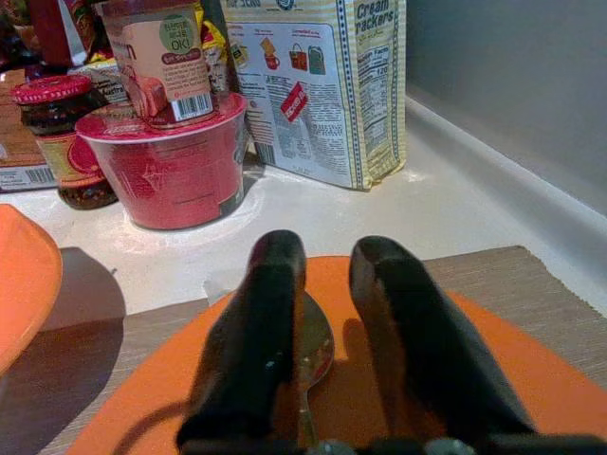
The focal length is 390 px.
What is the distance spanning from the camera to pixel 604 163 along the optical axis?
218 millimetres

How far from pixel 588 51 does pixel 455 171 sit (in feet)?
0.46

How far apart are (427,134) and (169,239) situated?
0.27 metres

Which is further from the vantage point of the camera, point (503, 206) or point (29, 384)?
point (503, 206)

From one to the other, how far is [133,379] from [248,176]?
23.3 cm

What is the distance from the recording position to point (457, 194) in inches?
12.50

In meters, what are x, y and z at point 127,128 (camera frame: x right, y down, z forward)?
(-0.122, -0.065, 0.267)

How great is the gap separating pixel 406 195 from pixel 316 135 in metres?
0.09

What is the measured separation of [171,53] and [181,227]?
0.13m

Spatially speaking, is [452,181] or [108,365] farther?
[452,181]

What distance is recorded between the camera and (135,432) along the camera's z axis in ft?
0.50

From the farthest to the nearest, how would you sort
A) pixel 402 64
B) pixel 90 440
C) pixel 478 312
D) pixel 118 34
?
pixel 402 64 > pixel 118 34 > pixel 478 312 > pixel 90 440

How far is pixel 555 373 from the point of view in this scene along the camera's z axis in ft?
0.53

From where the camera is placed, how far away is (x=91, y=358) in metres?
0.20

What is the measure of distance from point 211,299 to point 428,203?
187mm

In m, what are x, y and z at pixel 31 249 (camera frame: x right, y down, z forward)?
(-0.137, 0.014, 0.193)

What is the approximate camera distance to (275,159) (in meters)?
0.38

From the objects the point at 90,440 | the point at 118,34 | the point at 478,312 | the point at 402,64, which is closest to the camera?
the point at 90,440

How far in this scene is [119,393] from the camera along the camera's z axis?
16.7 centimetres

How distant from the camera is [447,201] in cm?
31.0

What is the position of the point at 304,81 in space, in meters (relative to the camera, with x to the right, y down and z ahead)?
(0.001, -0.107, 0.294)

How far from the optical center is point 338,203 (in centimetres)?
32.3

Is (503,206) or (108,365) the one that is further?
(503,206)
